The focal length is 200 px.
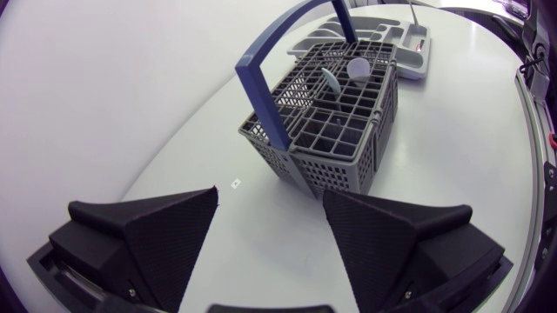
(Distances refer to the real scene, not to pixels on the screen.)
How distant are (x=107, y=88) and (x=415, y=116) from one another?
0.742 metres

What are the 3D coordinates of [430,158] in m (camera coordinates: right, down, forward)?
(0.231, 0.024, 0.215)

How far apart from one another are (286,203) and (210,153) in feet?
0.786

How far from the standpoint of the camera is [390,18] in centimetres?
43.8

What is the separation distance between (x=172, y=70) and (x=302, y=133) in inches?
21.35

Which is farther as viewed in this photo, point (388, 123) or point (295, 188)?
point (295, 188)

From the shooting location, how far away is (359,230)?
67 millimetres

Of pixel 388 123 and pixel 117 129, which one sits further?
pixel 117 129

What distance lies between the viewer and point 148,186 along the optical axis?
1.564 feet

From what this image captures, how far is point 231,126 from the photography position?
1.563 ft

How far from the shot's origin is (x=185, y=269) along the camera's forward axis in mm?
70

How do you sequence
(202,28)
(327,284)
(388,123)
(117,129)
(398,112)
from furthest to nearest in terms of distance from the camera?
(202,28) → (117,129) → (398,112) → (388,123) → (327,284)

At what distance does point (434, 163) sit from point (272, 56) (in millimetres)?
615

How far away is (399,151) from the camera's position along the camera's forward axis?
247 mm

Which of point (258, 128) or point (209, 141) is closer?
point (258, 128)

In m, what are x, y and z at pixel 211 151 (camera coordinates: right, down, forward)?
(-0.138, 0.023, 0.445)

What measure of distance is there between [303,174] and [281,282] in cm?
14.5

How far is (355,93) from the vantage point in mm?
200

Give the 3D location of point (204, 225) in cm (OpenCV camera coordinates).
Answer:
(-3.3, 4.2, 8.9)

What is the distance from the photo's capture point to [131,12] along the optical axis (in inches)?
14.93

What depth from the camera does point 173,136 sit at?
1.948 feet

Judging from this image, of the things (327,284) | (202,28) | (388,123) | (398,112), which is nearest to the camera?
(327,284)

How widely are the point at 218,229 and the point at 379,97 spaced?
0.300m
